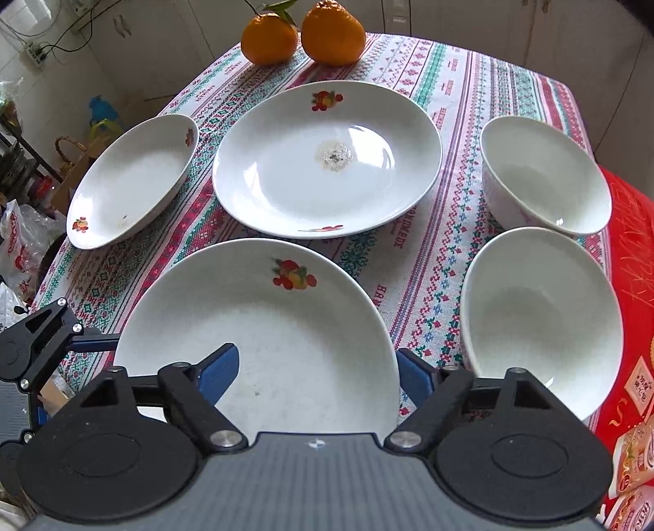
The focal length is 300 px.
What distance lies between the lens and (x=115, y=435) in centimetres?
4.9

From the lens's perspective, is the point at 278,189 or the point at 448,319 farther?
the point at 278,189

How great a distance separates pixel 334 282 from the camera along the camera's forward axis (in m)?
0.159

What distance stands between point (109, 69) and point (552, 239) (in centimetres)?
202.8

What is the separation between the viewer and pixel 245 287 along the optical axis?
0.609 ft

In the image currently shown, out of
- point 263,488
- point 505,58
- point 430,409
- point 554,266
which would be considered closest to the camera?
point 263,488

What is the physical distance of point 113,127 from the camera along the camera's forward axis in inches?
37.53

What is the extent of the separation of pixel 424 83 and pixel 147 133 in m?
0.328

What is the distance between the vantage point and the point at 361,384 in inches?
5.69

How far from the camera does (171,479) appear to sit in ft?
0.136

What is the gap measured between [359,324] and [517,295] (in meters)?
0.105

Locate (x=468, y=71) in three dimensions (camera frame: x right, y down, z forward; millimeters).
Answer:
(193, -265, 284)

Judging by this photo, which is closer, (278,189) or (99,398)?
(99,398)

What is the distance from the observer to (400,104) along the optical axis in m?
0.225

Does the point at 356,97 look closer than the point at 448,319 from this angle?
No

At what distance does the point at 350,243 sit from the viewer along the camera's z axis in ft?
0.693

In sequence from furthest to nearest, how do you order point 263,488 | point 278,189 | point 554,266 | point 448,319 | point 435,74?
point 435,74 > point 278,189 > point 448,319 > point 554,266 > point 263,488

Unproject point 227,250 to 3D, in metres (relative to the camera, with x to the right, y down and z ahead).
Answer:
(-0.052, -0.018, 0.173)

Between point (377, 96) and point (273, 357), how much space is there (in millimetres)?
236

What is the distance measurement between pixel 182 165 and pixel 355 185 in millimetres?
183

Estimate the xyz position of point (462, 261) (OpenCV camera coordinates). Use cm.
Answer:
(10.0, -1.3, 19.1)

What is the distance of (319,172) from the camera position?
0.242m

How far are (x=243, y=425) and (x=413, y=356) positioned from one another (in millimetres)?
113
